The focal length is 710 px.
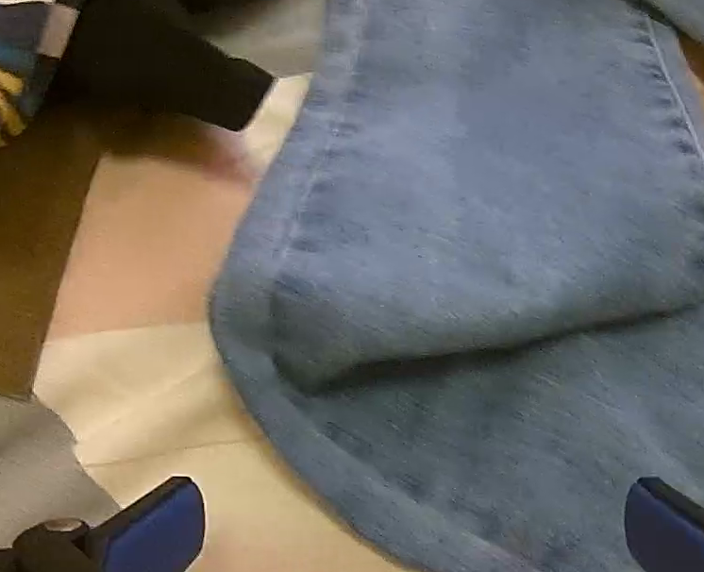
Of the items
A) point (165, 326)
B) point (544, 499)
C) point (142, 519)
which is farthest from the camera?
point (165, 326)

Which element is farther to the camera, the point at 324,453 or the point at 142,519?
the point at 324,453

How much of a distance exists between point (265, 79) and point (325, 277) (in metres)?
0.077

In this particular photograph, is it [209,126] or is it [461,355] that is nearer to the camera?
[461,355]

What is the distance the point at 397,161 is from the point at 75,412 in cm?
14.5

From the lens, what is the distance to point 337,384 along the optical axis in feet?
0.713

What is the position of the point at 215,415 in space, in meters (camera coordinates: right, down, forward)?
(-0.045, 0.042, 0.227)

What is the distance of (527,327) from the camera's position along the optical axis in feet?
0.740

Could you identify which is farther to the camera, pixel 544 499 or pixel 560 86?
pixel 560 86

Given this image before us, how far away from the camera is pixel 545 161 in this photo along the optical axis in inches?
9.96

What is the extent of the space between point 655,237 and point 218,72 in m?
0.168

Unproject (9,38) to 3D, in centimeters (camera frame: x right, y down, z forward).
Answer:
(-9.9, -7.1, 17.6)

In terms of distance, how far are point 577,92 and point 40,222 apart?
0.213m

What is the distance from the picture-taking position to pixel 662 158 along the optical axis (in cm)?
25.3

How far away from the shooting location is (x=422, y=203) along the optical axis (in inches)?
9.70

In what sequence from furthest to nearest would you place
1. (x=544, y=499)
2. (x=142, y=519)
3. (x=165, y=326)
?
(x=165, y=326) > (x=544, y=499) > (x=142, y=519)

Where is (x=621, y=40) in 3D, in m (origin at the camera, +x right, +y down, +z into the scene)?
(0.117, -0.110, 0.283)

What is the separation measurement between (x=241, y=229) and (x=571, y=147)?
126 mm

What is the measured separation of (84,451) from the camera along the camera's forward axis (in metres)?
0.222

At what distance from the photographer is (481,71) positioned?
276 mm

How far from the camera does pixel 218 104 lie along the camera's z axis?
0.244 meters

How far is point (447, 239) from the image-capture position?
0.786 ft

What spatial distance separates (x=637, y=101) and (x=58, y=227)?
23.0cm
